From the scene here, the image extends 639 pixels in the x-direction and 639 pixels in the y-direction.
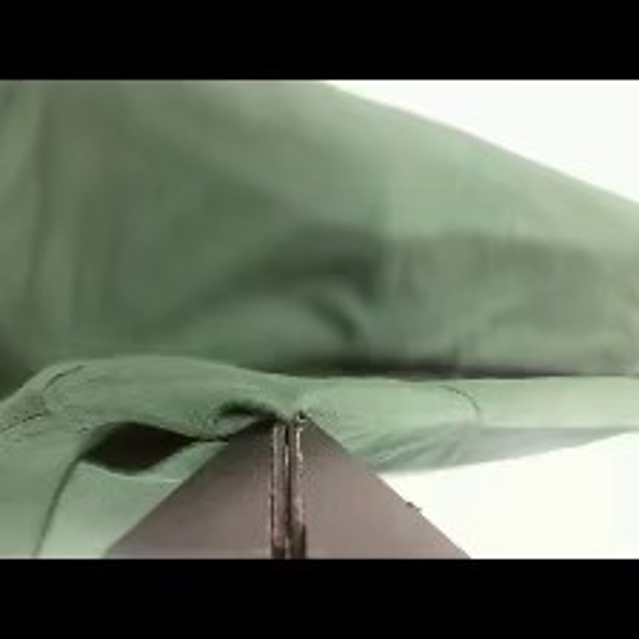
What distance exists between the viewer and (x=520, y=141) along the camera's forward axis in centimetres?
40.1

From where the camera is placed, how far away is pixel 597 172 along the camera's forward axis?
1.523 ft

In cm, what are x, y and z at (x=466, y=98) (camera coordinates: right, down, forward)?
(8.9, -12.4, 36.4)

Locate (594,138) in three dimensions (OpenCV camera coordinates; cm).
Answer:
(19.6, -12.7, 45.3)

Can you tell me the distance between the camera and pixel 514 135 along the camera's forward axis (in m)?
0.397

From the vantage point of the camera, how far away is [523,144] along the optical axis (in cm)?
40.3

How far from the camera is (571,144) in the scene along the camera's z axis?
437 mm

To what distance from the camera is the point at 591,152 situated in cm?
45.5

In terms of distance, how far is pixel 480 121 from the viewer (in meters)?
0.375

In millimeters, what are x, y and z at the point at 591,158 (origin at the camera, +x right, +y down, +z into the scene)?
(195, -115, 455)

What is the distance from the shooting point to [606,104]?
0.455 m

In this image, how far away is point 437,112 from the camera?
35.1 centimetres
